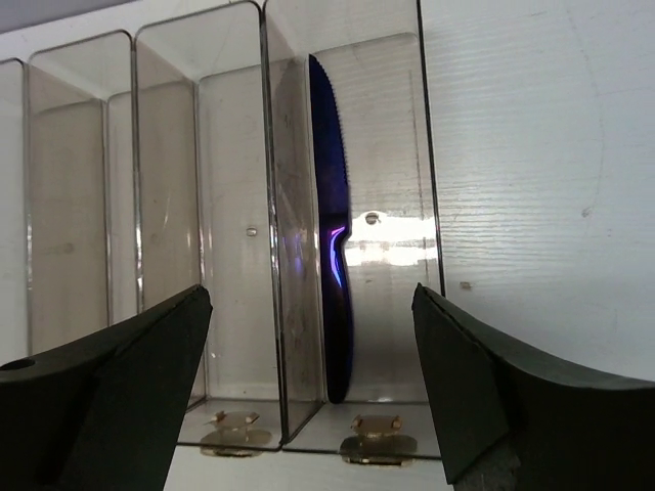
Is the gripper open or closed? The gripper is open.
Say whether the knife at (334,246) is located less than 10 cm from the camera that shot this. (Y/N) N
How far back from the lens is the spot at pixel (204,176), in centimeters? 27.6 cm
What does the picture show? A gripper's two dark fingers are over clear plastic compartments on a white surface, one of which holds a dark, shiny knife with a serrated edge.
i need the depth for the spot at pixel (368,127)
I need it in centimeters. 24.6 cm
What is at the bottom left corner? It is one of the gripper's black fingers.
